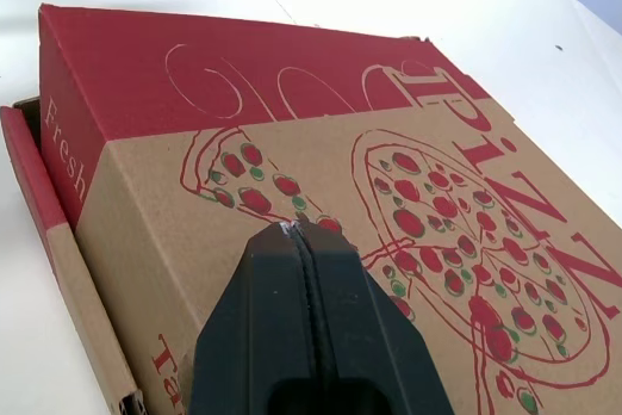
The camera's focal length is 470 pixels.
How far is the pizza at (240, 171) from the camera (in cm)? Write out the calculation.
True size ~ 3.8 cm
Endpoints: (189, 148), (321, 208)
Apparent size = sqrt((321 - 189)**2 + (208 - 148)**2) = 145 px
Distance = focal length * true size / apparent size = 470 * 3.8 / 145 = 12.3 cm
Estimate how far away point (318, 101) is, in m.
0.156
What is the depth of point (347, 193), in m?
0.134
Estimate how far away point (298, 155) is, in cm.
13.4
